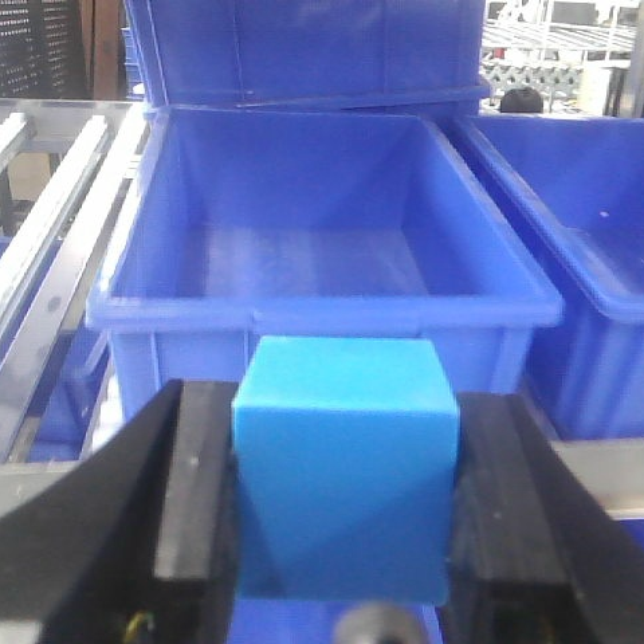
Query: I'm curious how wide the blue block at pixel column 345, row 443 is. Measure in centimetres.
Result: approximately 3.3 cm
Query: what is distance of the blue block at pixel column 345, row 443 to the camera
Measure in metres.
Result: approximately 0.098 m
